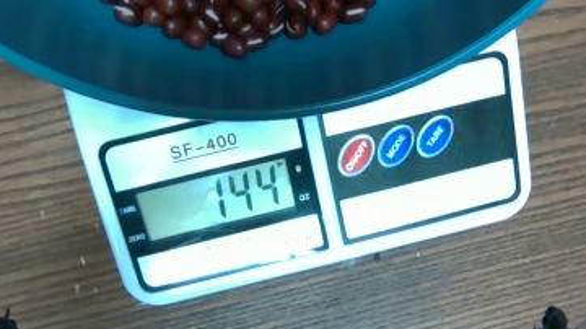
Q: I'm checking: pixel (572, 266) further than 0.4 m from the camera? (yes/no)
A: No.
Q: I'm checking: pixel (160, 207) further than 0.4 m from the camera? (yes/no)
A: No.
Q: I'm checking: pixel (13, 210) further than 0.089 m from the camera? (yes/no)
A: Yes.
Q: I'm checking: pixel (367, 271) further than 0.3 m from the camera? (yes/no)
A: No.
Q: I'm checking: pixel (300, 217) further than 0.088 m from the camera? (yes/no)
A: Yes.
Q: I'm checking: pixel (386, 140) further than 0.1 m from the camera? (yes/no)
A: Yes.
